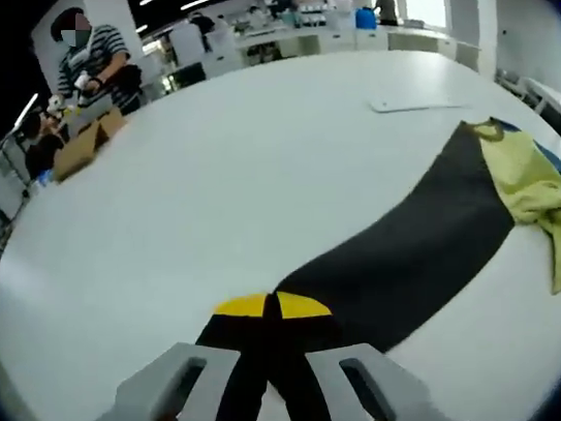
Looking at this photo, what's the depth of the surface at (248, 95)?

507 mm

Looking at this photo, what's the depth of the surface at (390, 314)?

134 mm

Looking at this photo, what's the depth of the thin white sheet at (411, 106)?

347 mm

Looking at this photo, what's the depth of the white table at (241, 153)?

331 mm

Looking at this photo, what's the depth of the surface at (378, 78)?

465 mm

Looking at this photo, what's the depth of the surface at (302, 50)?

2227 mm

